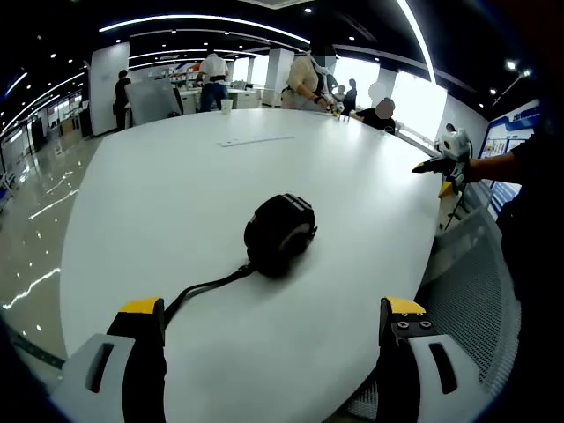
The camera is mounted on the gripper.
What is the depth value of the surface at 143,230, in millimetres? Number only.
240
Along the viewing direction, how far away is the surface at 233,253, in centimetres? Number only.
24.6
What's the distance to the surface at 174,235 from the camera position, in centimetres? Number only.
24.7
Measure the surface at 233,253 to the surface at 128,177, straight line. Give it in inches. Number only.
14.1
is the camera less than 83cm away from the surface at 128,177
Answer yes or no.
yes
